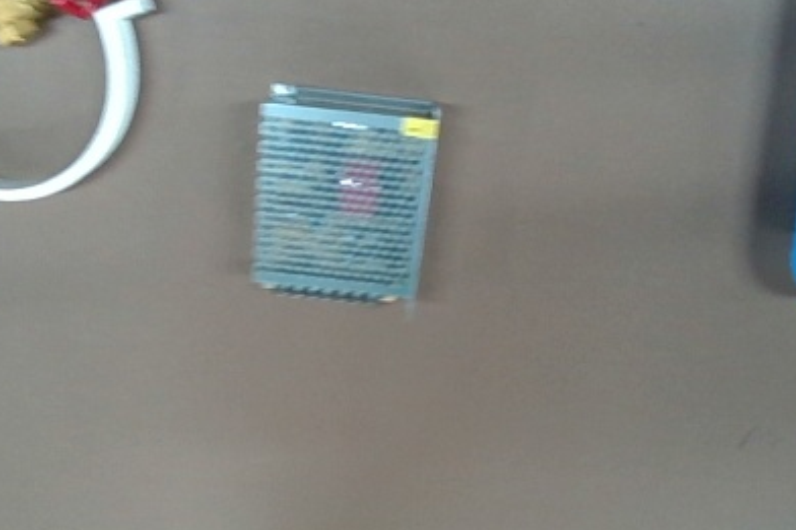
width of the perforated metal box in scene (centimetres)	10.0
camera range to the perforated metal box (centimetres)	45.4
